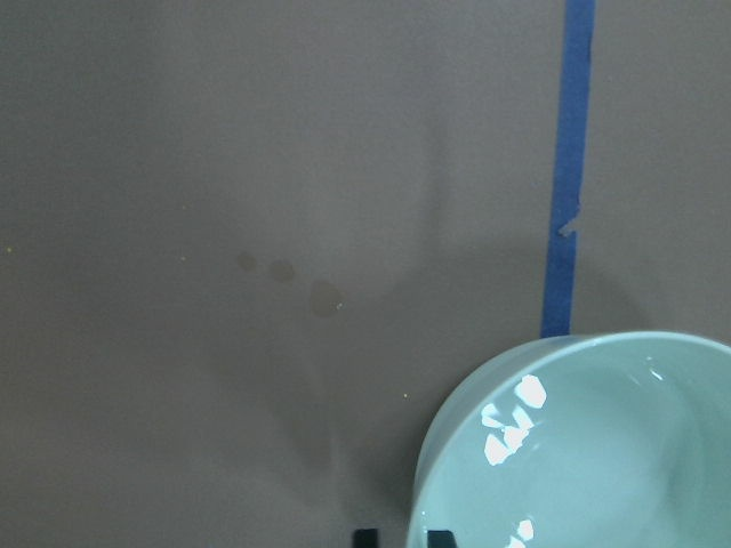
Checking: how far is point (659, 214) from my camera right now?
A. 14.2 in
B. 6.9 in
B
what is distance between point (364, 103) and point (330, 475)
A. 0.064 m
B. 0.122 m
B
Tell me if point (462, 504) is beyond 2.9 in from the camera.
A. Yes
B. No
A
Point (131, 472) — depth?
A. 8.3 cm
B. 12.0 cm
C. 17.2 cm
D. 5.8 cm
C
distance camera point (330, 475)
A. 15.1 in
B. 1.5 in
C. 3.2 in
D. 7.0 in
D
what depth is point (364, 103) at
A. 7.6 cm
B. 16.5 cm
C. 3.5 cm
B
